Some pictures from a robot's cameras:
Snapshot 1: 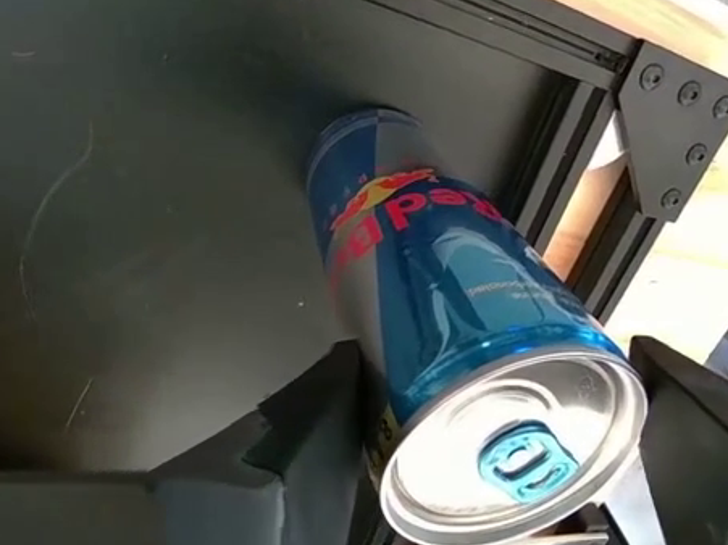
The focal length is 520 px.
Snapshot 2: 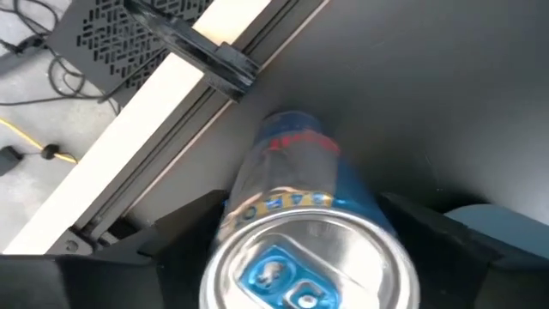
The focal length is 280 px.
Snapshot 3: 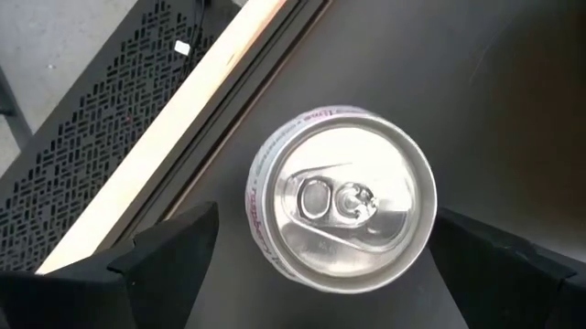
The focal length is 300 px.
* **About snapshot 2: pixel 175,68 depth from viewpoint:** 0.17m.
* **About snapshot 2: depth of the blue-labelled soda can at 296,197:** 0.07m.
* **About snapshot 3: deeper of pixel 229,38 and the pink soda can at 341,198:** Pixel 229,38.
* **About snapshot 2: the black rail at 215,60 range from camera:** 0.15m.
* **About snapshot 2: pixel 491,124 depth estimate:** 0.19m.
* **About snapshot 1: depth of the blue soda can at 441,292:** 0.09m.
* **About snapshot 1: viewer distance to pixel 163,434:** 0.25m.
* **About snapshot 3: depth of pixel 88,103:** 0.45m.
